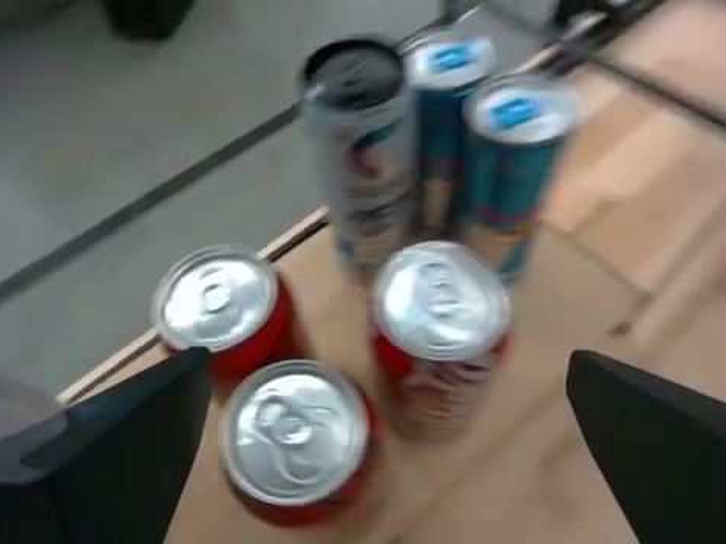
* **the canned beverage at 439,323 physical width (cm):** 5.3
* **proximity winner the canned beverage at 439,323 vs the blue can at 450,59:** canned beverage
* **line length the blue can at 450,59 to the red can at 223,300 (cm):** 17.5
* **the red can at 223,300 depth (from camera) (cm):** 21.7
